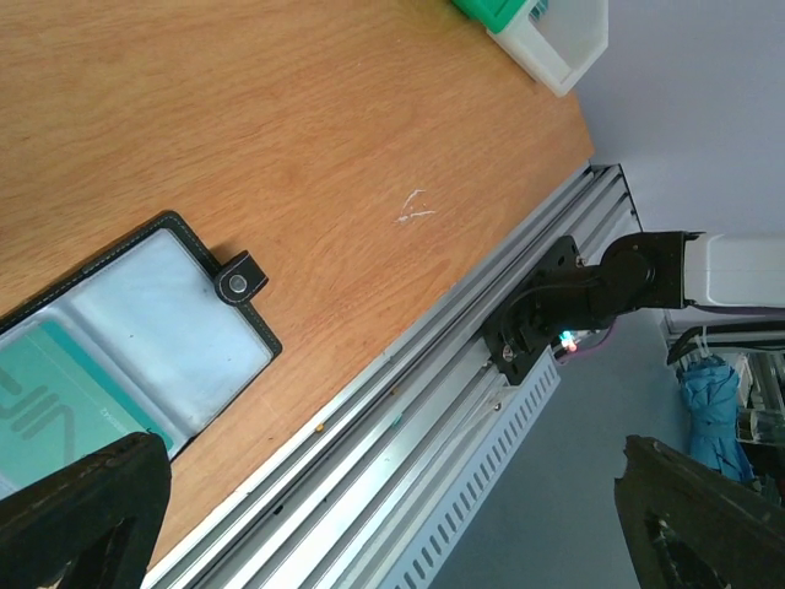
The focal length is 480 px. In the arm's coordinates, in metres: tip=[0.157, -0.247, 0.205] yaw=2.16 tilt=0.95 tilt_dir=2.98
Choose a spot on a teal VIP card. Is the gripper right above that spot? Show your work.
Teal VIP card: pixel (64, 408)
Where the gripper would land: (128, 410)
Offset right in the image ~ -0.028 m
Offset up in the image ~ 0.002 m
Image right, in the arm's axes = (cos(yaw), sin(yaw)) = (cos(2.16), sin(2.16)) = (-0.556, 0.831)
Image up, in the arm's axes = (-sin(yaw), cos(yaw)) = (-0.831, -0.556)
Move = offset right * image right + offset up * image up = -0.028 * (-0.556, 0.831) + 0.002 * (-0.831, -0.556) = (0.014, -0.024) m
Goal = tip + move = (0.157, -0.247) + (0.014, -0.024) = (0.171, -0.271) m
Distance to move = sqrt(0.014**2 + (-0.024)**2) = 0.028 m
Lined up (within 0.02 m)? 0.028 >= 0.02, so no
